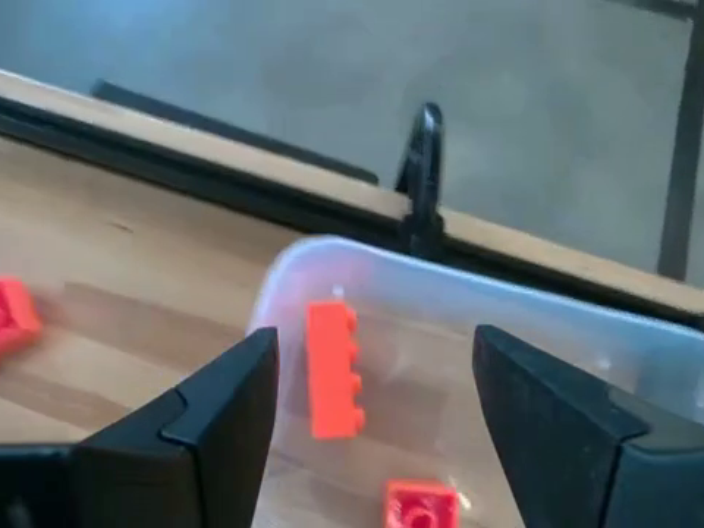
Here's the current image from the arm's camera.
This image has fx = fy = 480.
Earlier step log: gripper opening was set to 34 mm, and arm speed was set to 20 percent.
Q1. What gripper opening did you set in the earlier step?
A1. 34 mm

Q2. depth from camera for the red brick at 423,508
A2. about 218 millimetres

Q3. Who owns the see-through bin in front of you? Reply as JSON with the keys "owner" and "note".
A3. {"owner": null, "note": "The photo doesn't show who owns the bin, so I can't tell."}

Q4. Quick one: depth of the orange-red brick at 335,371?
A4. about 229 millimetres

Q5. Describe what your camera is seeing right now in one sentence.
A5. Two dark gripper fingers are over a translucent bin holding red toy bricks, on a wooden table with another red piece to the left and a grey floor beyond.

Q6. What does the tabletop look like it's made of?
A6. Wood, by the look of it.

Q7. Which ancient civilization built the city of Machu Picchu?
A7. The Inca built Machu Picchu in the 15th century.

